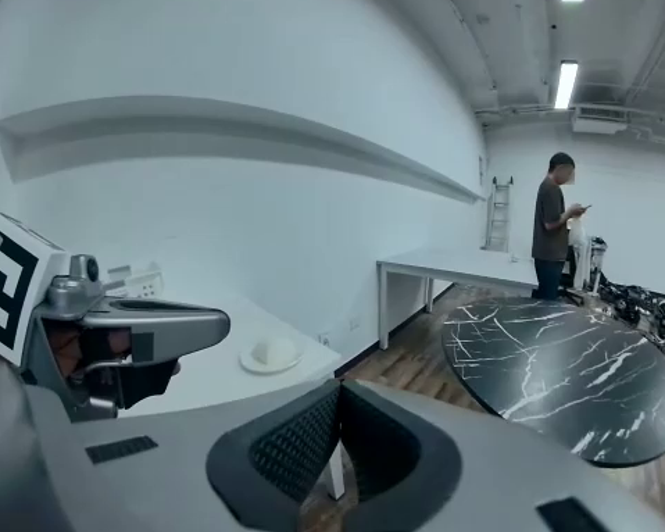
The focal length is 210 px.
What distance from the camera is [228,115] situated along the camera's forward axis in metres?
0.65

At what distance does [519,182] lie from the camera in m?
3.10

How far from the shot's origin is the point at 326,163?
1053mm

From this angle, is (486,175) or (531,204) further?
(486,175)

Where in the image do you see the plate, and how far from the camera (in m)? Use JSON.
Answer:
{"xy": [263, 367], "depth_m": 0.394}

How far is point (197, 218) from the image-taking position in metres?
0.69

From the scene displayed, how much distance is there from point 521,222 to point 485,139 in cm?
190.8

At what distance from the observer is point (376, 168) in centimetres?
133.8

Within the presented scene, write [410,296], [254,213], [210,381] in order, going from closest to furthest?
[210,381]
[254,213]
[410,296]

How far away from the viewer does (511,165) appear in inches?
124.11

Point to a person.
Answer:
(556, 225)

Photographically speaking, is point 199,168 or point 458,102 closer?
point 199,168

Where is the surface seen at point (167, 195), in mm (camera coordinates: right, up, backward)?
(-568, 244, -604)

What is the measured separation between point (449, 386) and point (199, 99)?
1.86 meters

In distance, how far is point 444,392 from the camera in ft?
3.56

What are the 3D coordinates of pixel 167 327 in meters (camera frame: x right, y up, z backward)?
(-0.111, -0.040, -0.119)

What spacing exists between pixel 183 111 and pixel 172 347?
2.720 ft

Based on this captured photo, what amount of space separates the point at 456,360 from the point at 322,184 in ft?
3.19

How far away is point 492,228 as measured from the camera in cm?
370.4
